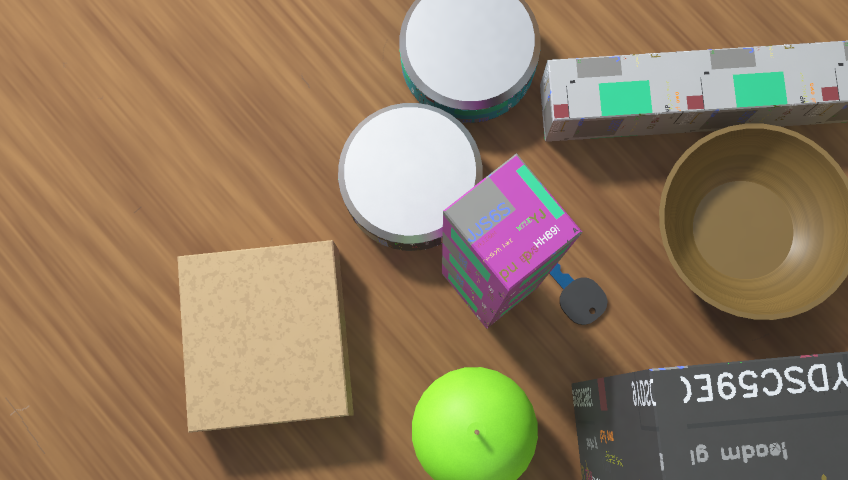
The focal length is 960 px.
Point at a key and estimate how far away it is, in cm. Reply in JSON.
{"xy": [579, 297], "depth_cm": 57.9}
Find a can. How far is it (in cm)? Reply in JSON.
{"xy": [407, 173], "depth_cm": 56.1}
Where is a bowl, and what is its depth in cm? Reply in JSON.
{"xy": [757, 221], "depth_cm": 58.5}
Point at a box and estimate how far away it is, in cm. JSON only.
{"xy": [503, 240], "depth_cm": 39.5}
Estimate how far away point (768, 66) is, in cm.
55.8
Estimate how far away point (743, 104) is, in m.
0.554
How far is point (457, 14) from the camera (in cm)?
57.8
